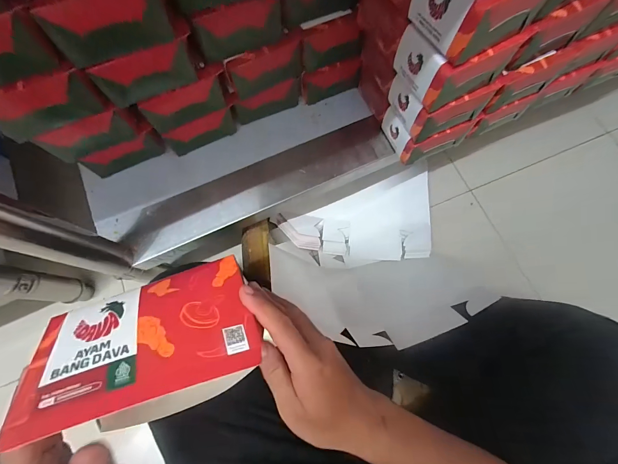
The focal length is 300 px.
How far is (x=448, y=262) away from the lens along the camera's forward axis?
61.7 cm

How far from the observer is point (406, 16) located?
0.333 meters

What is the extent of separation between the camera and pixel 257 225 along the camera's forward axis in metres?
0.575

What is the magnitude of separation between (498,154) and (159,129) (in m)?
0.901

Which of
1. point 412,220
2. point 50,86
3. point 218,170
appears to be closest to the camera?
point 50,86

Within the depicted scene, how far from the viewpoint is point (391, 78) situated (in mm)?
422

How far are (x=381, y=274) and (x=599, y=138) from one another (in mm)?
688

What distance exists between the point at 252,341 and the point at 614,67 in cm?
73.8

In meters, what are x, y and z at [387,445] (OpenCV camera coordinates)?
(0.075, 0.204, 0.283)

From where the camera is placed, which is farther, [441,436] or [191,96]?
[191,96]

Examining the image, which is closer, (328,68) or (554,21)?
(554,21)

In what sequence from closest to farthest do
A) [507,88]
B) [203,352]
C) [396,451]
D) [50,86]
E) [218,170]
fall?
[203,352] < [396,451] < [50,86] < [507,88] < [218,170]

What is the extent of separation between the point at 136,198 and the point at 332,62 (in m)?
0.393

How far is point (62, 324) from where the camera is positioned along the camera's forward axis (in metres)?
0.267

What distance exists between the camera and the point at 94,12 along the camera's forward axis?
0.942 feet

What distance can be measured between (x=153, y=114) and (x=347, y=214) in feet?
1.347

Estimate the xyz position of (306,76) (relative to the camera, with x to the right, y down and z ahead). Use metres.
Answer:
(-0.004, -0.259, 0.493)

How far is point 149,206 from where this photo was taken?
0.490 m

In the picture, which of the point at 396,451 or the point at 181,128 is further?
the point at 181,128

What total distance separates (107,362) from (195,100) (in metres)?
0.348

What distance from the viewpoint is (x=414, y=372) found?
19.50 inches

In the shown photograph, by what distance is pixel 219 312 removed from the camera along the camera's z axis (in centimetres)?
27.2

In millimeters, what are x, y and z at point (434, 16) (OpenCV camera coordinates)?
(127, -219, 301)
